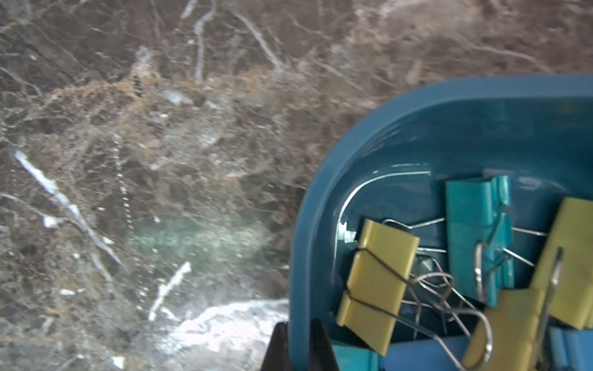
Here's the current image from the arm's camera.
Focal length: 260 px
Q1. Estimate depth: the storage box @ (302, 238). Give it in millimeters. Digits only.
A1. 70

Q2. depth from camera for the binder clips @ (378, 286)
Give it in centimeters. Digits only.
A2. 10.9

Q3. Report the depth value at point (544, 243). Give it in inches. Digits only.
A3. 4.5

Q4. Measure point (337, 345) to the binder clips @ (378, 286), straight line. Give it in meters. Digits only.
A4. 0.029

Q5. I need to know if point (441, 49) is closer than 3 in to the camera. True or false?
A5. false

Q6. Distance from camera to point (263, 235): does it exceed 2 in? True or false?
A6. true

